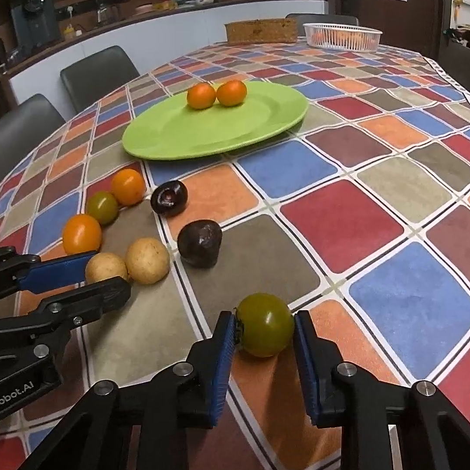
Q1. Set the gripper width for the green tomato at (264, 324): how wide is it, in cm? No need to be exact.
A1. roughly 2 cm

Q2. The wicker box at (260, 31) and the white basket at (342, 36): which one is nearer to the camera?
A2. the white basket

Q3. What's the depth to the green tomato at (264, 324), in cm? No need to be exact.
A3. roughly 11 cm

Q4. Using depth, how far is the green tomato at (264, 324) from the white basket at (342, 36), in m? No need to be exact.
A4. roughly 0.86 m

